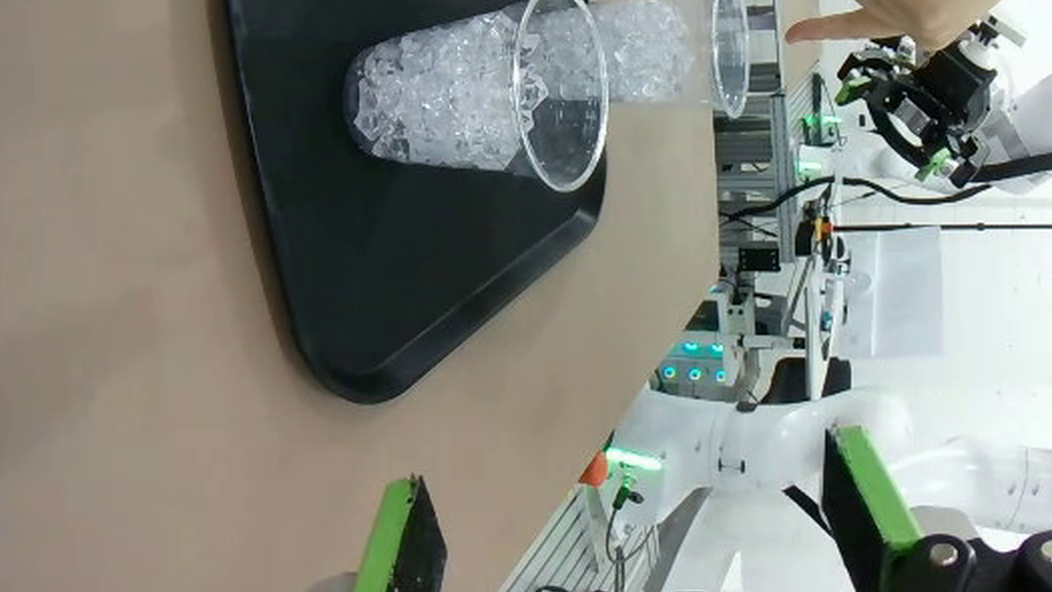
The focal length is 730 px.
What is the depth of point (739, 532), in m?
2.789
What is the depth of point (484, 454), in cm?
46.3
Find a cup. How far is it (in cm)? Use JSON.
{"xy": [494, 91], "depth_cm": 29.2}
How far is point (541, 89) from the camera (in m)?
0.358
